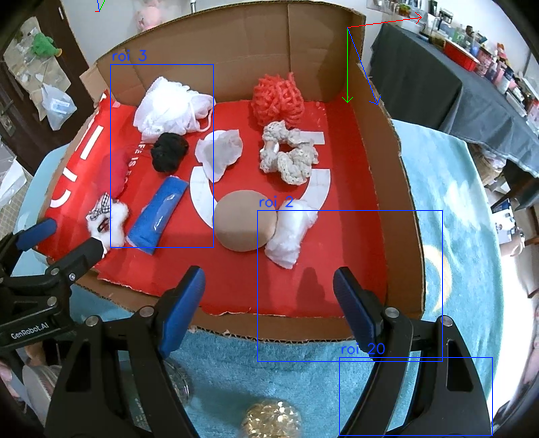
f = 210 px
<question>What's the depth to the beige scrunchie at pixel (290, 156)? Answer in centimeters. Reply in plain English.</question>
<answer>The camera is separated from the beige scrunchie at pixel (290, 156) by 17.2 cm.</answer>
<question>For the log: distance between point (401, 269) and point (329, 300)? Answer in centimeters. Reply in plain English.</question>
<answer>A string stretched from point (401, 269) to point (329, 300) would measure 6.2 cm.</answer>
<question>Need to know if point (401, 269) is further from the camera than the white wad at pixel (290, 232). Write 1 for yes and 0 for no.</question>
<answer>0</answer>
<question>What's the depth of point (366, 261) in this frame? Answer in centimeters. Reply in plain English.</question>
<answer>The z-distance from the camera to point (366, 261) is 14.2 cm.</answer>
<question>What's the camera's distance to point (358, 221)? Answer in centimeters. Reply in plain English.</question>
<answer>The photo places point (358, 221) at a depth of 15.9 cm.</answer>
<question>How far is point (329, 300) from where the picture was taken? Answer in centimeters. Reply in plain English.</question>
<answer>Along the camera's viewing axis, point (329, 300) is 14.0 cm out.</answer>
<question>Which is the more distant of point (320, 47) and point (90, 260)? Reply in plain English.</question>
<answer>Between point (320, 47) and point (90, 260), the object deeper in the scene is point (320, 47).</answer>
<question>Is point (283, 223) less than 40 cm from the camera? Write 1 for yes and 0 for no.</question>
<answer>1</answer>
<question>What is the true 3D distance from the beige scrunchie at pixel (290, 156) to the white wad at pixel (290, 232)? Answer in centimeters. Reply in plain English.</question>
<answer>The estimated distance from the white wad at pixel (290, 232) to the beige scrunchie at pixel (290, 156) is 6.8 cm.</answer>
